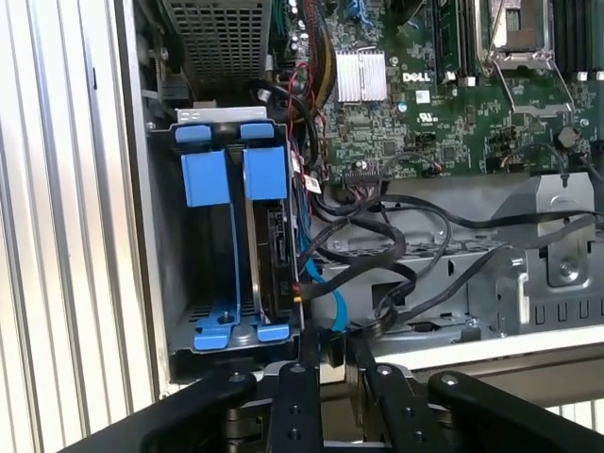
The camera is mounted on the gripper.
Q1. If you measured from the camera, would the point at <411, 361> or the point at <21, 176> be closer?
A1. the point at <411, 361>

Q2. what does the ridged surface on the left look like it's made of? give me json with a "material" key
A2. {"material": "metal"}

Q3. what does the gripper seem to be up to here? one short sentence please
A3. it seems to be working on the inside of an open computer, near the drive bay and cables.

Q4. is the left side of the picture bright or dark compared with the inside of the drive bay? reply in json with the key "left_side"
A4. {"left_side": "bright"}

